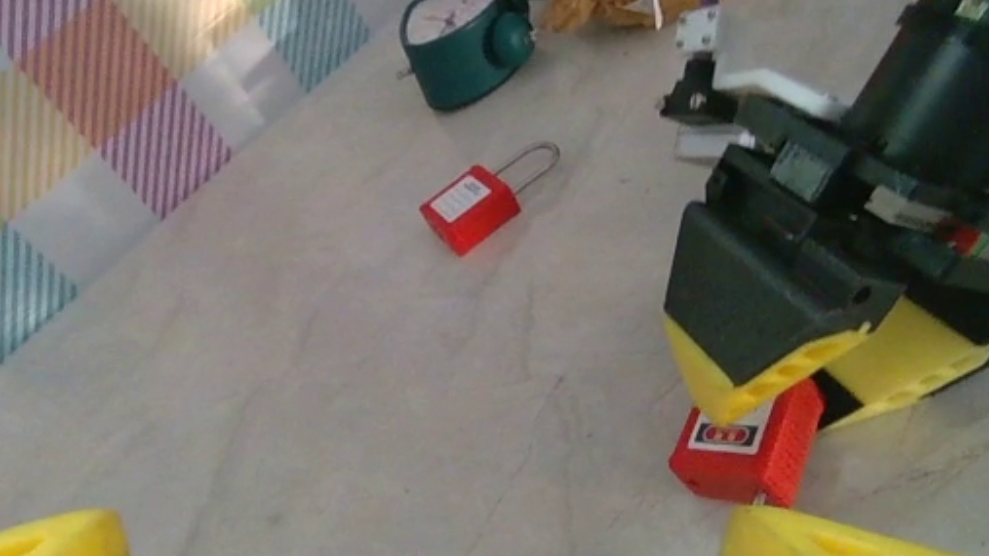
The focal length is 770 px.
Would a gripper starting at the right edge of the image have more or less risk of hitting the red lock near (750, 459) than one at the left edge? More
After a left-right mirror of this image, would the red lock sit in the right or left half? Left
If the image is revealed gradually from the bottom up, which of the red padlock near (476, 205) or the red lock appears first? The red lock
